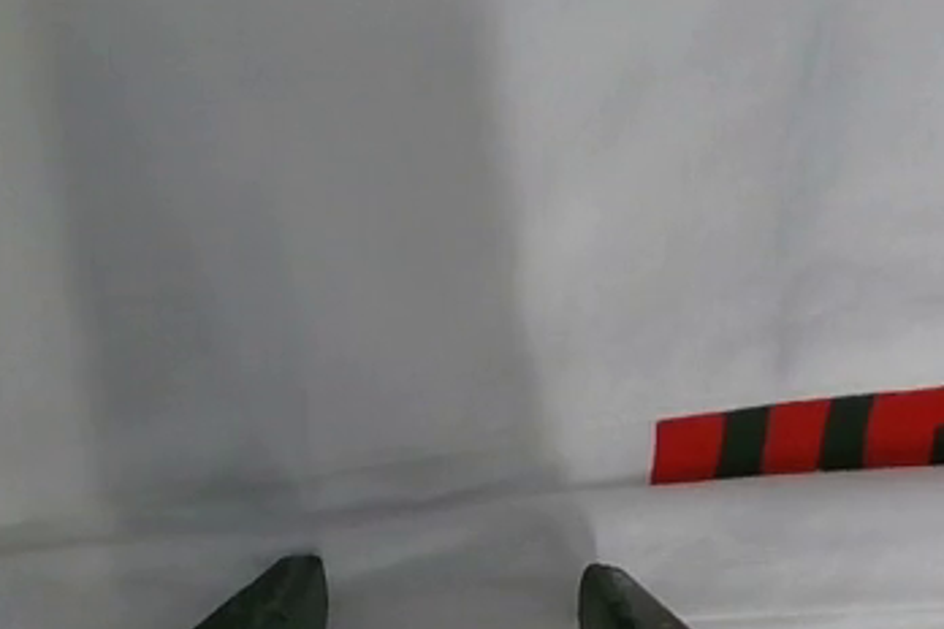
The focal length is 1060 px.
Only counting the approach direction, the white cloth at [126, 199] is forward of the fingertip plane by 2.1 cm.
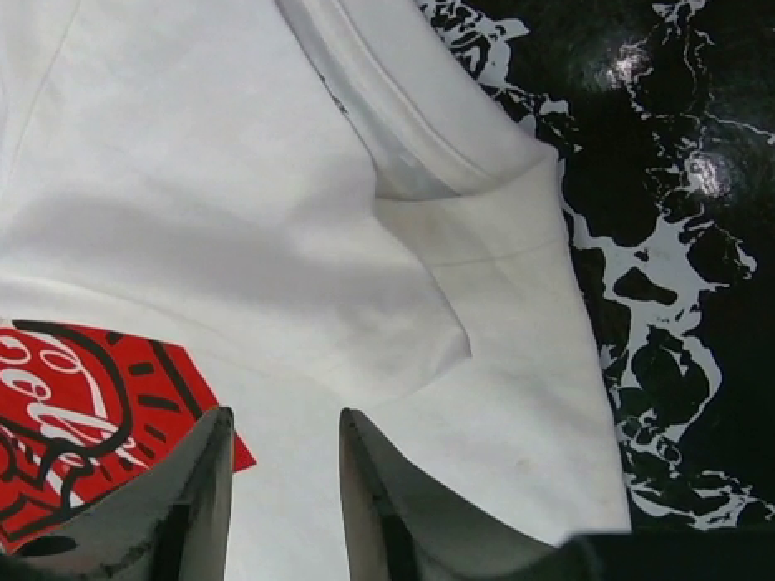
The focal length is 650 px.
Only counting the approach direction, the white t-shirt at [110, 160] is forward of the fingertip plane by 15.6 cm.
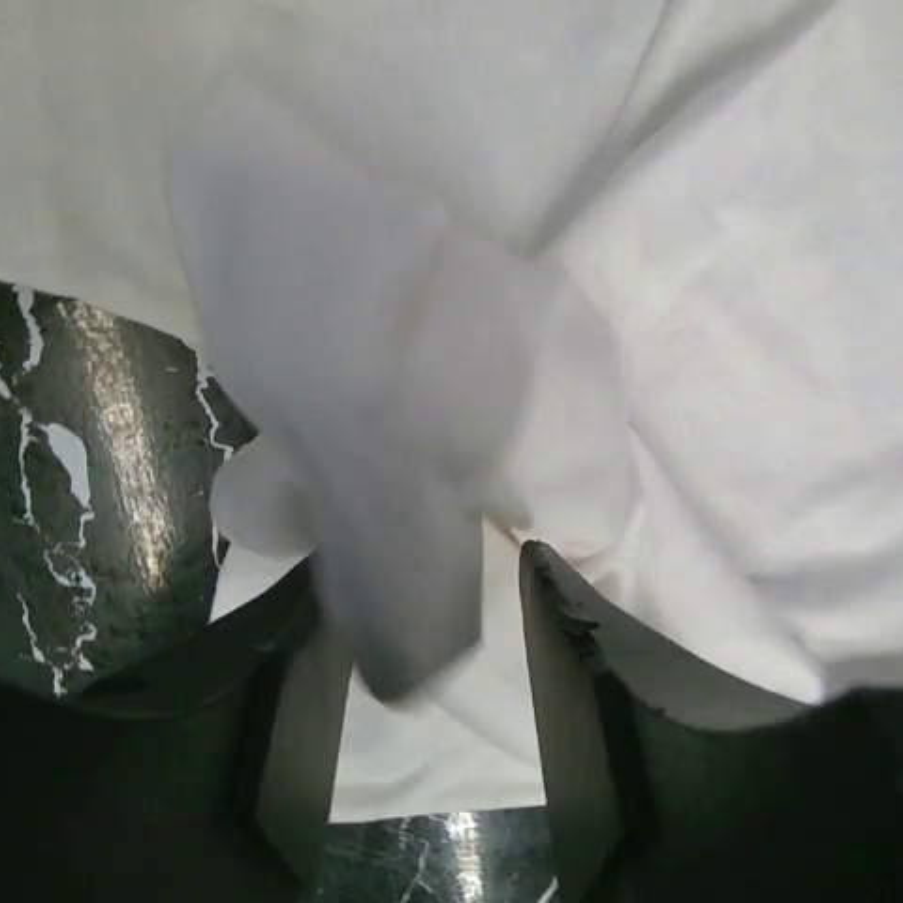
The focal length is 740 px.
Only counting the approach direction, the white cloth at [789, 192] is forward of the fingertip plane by 13.0 cm.
